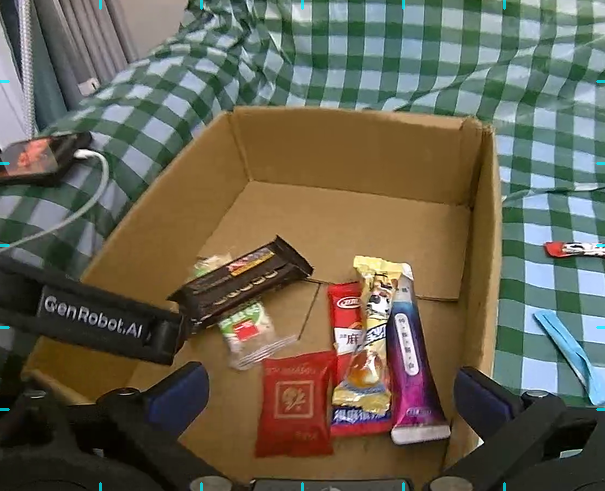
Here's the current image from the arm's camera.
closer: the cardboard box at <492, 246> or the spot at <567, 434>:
spot at <567, 434>
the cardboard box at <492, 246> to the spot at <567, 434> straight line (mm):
185
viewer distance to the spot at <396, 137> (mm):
383
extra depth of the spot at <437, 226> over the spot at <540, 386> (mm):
114
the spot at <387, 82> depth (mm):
599
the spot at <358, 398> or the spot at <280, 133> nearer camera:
spot at <358, 398>
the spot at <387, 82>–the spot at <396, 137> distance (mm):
267
